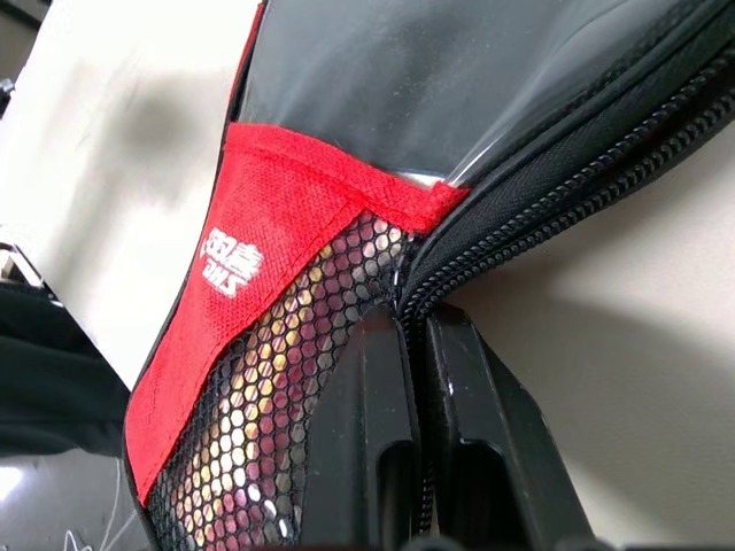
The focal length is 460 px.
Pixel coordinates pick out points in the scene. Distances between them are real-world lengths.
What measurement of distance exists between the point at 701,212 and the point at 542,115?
0.142 feet

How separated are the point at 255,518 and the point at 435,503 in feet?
0.180

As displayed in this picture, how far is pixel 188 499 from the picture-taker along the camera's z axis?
11.7 cm

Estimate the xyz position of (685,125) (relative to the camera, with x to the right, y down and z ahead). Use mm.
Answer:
(50, -23, 68)

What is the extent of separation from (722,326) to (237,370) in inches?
4.17

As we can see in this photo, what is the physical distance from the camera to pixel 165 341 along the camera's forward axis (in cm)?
15.5

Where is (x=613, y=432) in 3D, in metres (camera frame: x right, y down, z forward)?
(0.052, 0.032, 0.092)

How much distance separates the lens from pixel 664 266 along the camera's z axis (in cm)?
9.2

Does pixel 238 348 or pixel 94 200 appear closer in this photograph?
pixel 238 348

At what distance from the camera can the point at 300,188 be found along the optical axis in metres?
0.117

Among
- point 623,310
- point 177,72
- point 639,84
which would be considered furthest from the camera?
point 177,72

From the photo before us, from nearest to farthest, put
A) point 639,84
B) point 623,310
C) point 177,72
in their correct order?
point 639,84 < point 623,310 < point 177,72

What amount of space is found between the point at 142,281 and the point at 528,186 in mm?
211

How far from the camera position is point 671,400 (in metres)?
0.088

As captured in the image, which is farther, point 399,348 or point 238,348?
point 238,348

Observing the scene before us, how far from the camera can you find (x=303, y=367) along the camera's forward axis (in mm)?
103

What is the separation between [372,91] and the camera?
11.8 cm

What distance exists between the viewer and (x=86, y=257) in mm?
278

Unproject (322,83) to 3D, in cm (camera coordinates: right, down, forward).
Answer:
(-1.1, -5.5, 13.0)

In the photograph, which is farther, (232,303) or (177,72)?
(177,72)

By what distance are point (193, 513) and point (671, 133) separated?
131mm

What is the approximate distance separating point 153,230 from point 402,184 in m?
0.183

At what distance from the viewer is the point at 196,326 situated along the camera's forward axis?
133 millimetres
